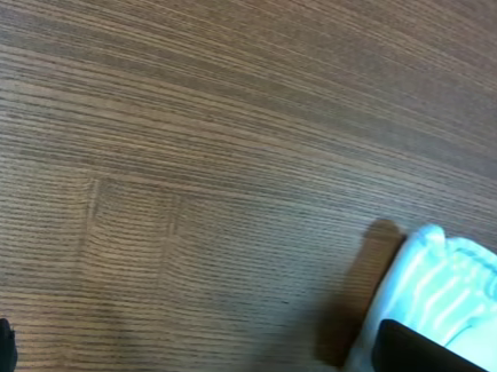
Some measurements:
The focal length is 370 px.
Left or right: which way must the jaws travel to line up with the striped cloth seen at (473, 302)?
=> Easy: right.
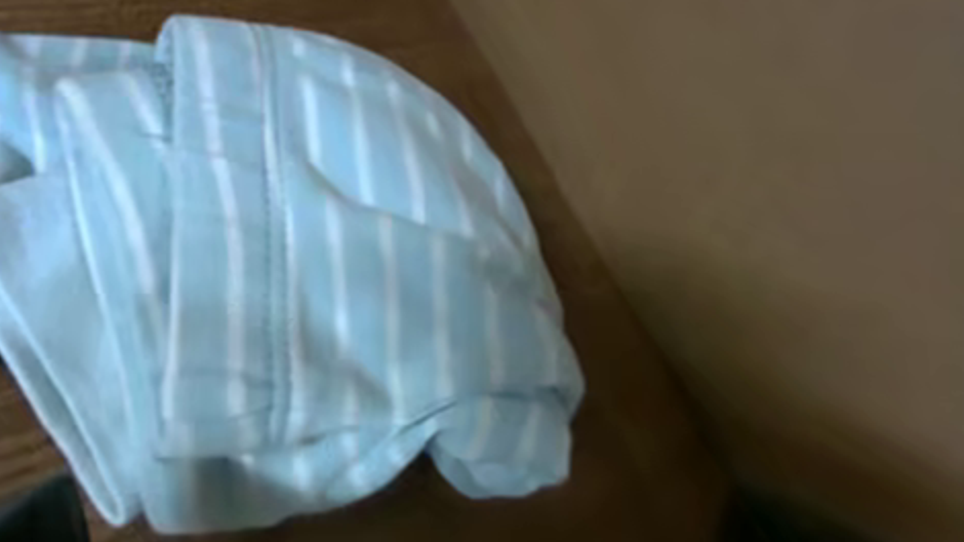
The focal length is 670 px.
Left or right: which way must the jaws travel to line up with the striped fabric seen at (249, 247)?
=> Easy: left.
